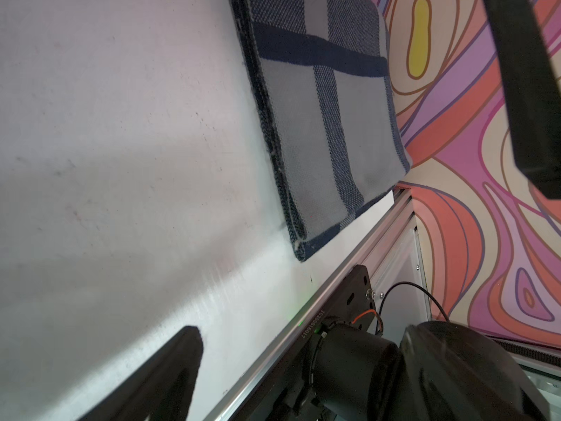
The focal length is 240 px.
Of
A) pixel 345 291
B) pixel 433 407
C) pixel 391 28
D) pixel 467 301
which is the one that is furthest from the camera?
pixel 467 301

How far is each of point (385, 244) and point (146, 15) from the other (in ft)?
1.079

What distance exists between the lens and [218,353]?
6.11 inches

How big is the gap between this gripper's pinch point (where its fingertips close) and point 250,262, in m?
0.084

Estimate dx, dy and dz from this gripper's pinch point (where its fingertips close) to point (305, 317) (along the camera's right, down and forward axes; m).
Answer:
(0.014, 0.038, 0.110)

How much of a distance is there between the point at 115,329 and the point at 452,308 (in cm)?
53.5

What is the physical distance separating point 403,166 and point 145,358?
12.31 inches

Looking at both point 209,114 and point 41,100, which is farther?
point 209,114

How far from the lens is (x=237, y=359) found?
0.540 ft

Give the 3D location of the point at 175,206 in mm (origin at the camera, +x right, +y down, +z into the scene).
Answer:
(-58, -2, 139)

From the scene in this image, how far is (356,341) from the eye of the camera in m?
0.182

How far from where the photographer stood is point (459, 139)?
325mm

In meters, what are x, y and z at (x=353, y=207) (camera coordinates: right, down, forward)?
(0.068, -0.003, 0.212)

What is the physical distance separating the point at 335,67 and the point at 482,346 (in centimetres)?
22.5

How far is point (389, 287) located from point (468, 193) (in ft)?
0.623

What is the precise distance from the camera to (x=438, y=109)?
0.331 meters

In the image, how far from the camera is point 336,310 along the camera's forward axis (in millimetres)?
225

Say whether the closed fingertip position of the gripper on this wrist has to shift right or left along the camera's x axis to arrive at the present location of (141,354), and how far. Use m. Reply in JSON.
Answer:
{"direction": "left", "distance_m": 0.079}

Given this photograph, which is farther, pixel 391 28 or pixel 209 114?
pixel 391 28

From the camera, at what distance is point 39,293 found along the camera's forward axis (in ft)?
0.342

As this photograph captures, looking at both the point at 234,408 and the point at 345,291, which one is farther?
the point at 345,291

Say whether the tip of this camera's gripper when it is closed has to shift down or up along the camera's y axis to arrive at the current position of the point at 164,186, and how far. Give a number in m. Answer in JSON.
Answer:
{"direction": "up", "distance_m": 0.062}

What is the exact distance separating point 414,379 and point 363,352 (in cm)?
9.8

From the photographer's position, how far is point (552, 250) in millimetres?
294

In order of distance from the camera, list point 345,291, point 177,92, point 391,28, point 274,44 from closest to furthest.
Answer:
point 177,92 → point 274,44 → point 345,291 → point 391,28

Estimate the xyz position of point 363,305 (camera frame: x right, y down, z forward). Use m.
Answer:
(0.095, 0.100, 0.261)

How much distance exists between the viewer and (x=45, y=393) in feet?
0.345
